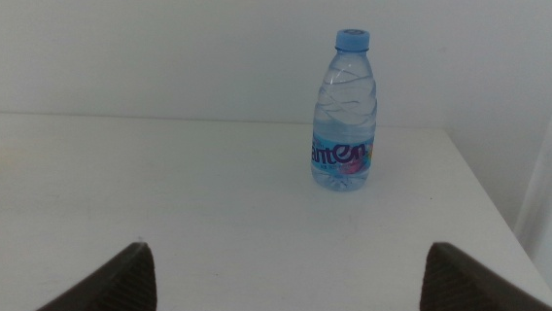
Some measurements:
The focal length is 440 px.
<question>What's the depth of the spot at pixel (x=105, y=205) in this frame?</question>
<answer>17.4 in</answer>
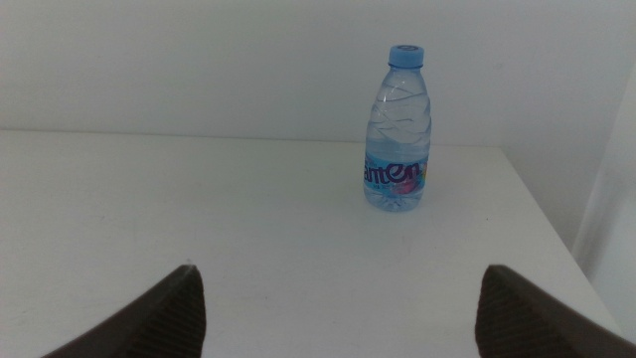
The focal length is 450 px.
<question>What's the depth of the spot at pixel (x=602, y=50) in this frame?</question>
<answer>21.8 in</answer>
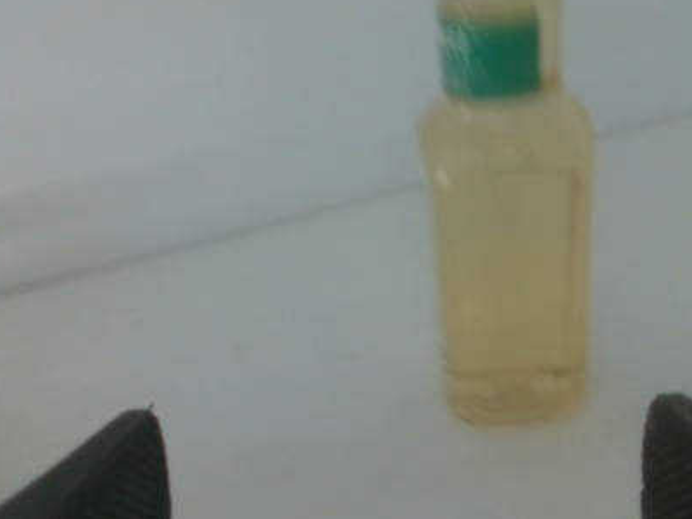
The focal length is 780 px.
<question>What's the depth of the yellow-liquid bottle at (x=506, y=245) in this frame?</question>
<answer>11.1 in</answer>
